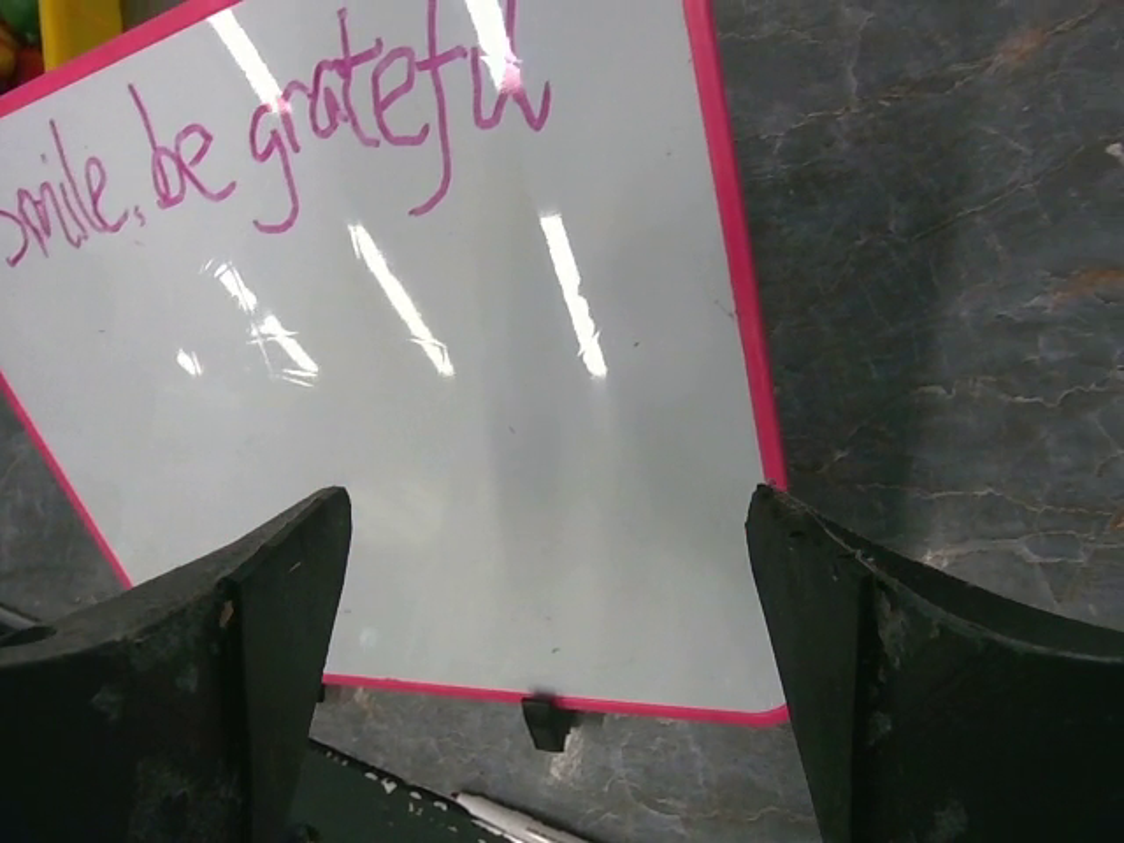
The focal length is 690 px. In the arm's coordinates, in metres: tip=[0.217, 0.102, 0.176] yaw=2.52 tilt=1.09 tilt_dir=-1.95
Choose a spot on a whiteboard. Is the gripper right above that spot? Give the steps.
Whiteboard: pixel (399, 253)
Where the gripper would land: (653, 512)
Offset right in the image ~ -0.063 m
Offset up in the image ~ 0.079 m
Image right, in the arm's axes = (cos(yaw), sin(yaw)) = (cos(2.52), sin(2.52)) = (-0.813, 0.582)
Image up, in the arm's axes = (-sin(yaw), cos(yaw)) = (-0.582, -0.813)
Move = offset right * image right + offset up * image up = -0.063 * (-0.813, 0.582) + 0.079 * (-0.582, -0.813) = (0.005, -0.101) m
Target = tip + move = (0.217, 0.102) + (0.005, -0.101) = (0.222, 0.001) m
Distance to move = sqrt(0.005**2 + (-0.101)**2) = 0.101 m
Lined up (within 0.02 m)? 0.101 >= 0.02, so no
